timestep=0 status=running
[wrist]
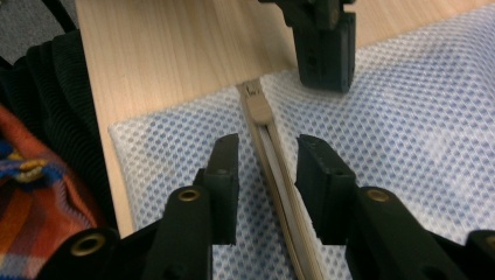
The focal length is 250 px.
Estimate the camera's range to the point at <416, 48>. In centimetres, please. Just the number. 14.7
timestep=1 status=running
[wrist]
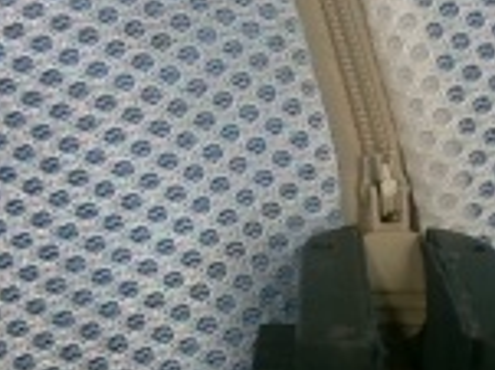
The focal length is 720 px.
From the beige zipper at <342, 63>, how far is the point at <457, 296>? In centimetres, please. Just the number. 3.7
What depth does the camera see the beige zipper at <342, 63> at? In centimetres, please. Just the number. 9.6
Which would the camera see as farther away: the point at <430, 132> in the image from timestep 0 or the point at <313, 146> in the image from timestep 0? point at <430, 132> in the image from timestep 0
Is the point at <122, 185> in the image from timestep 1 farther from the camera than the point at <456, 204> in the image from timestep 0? no
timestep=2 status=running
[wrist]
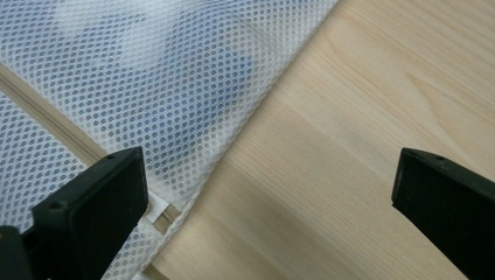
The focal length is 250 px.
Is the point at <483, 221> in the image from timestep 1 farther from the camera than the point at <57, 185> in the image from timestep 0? no
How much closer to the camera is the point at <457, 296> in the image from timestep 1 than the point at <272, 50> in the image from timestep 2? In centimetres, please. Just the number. 8.3
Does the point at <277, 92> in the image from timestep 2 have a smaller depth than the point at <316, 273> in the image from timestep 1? no
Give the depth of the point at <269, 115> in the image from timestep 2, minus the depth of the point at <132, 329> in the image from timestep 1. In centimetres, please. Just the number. 6.9
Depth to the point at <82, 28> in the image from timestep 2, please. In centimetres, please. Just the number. 15.9
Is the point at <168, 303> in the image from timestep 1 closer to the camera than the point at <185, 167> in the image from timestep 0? yes
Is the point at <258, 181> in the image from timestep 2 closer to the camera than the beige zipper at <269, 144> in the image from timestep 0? no
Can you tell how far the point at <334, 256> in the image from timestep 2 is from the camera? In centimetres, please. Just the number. 14.4
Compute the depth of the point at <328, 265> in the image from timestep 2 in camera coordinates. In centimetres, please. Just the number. 14.3
